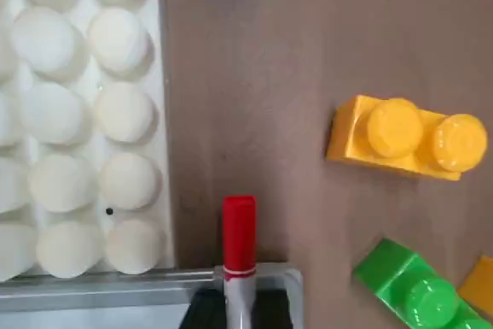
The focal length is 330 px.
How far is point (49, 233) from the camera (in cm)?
15.4
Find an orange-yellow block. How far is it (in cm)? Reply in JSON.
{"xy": [387, 133], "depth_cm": 14.4}
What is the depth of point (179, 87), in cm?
18.5
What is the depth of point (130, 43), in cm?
14.5
